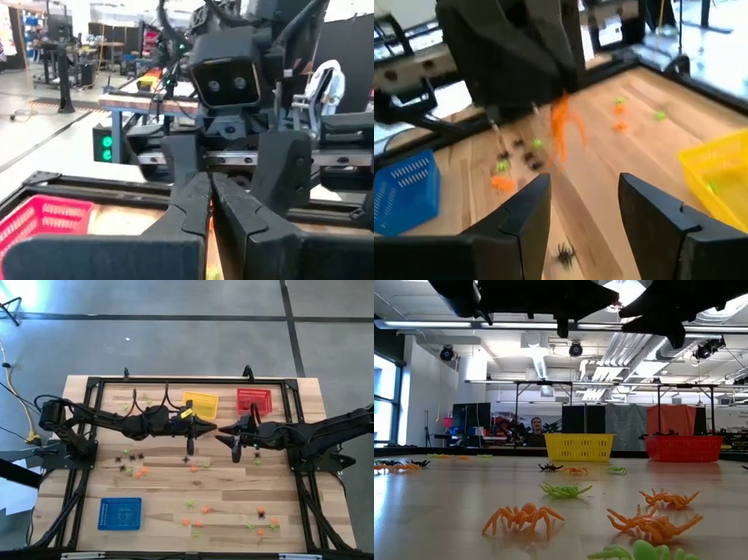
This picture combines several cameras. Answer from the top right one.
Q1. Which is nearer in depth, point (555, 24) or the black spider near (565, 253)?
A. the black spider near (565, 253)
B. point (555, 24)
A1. B. point (555, 24)

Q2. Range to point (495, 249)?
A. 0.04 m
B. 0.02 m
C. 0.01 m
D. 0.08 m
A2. A. 0.04 m

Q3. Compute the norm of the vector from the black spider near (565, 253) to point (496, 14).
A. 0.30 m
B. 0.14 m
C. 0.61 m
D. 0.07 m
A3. A. 0.30 m

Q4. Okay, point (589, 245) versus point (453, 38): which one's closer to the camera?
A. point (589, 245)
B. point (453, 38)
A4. B. point (453, 38)

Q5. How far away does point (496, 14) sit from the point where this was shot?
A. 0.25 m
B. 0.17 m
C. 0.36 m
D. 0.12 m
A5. D. 0.12 m

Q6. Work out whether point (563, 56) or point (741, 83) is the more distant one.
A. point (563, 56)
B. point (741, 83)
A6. B. point (741, 83)

